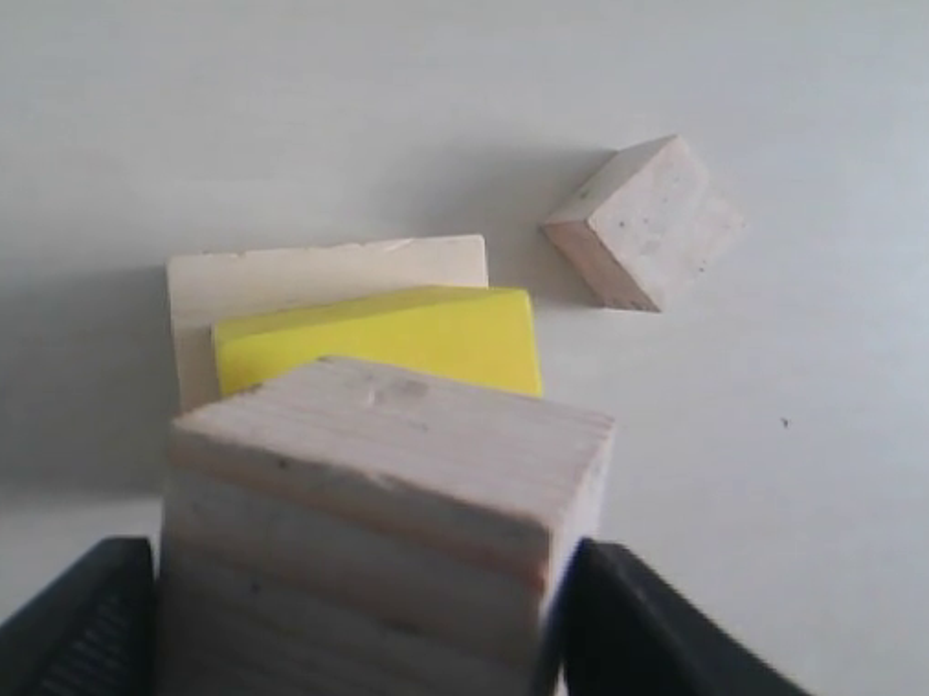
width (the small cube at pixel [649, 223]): 5.0 cm.
